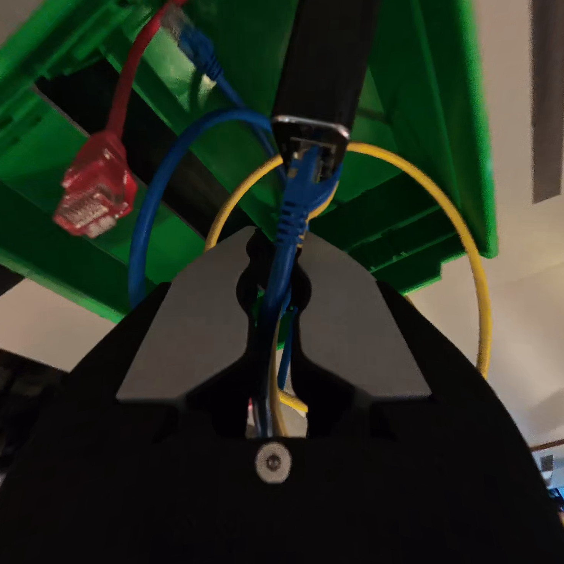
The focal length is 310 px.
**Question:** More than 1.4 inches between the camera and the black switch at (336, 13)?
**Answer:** Yes.

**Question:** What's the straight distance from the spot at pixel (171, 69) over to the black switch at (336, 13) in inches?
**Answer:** About 5.8 inches, straight-line.

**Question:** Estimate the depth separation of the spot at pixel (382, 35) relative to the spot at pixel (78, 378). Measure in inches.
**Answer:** The spot at pixel (382, 35) is 3.1 inches farther back.

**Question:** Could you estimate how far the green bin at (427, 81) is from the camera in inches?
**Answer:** About 5.3 inches from the camera.

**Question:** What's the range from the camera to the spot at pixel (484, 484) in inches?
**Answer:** It's roughly 2.2 inches from the lens.

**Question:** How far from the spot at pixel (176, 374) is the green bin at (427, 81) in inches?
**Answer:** ~6.3 inches

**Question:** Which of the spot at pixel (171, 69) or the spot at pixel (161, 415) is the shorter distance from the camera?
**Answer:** The spot at pixel (161, 415) is closer.

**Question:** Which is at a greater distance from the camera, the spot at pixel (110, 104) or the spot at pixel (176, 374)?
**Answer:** The spot at pixel (110, 104) is the more distant one.

